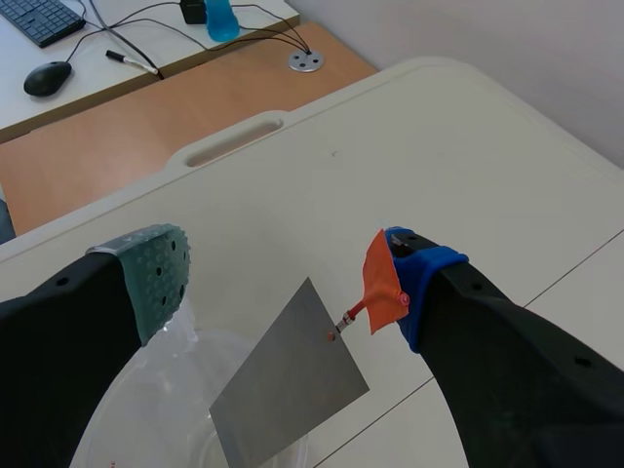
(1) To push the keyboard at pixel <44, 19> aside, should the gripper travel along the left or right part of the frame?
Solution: left
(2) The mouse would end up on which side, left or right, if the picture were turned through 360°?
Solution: left
